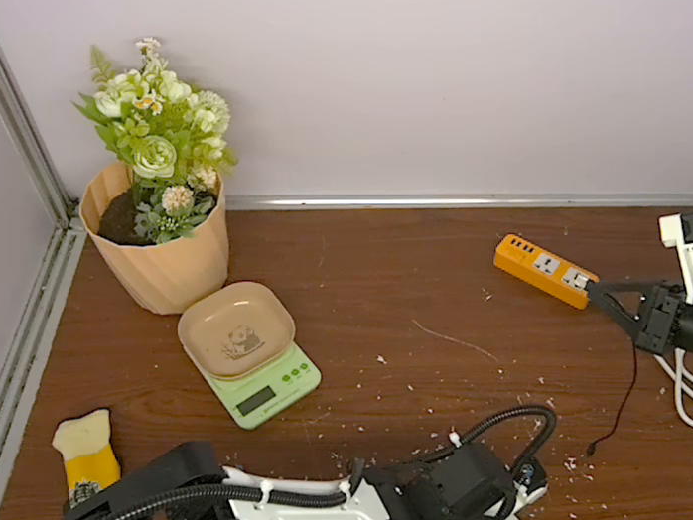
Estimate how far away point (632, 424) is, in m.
0.961
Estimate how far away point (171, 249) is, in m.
0.946
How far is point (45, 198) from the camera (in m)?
1.225
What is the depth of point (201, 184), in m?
1.029
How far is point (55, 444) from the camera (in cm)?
94.0
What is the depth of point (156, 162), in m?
0.917
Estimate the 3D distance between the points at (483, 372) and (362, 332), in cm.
18.6
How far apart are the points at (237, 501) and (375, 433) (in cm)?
47.6
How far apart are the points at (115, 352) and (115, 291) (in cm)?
9.1
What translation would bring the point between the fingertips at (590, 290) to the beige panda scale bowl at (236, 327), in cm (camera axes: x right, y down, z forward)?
-43.1, 6.1, 23.6
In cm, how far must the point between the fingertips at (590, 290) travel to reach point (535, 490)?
22.5
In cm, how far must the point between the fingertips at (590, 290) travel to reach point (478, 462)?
24.3
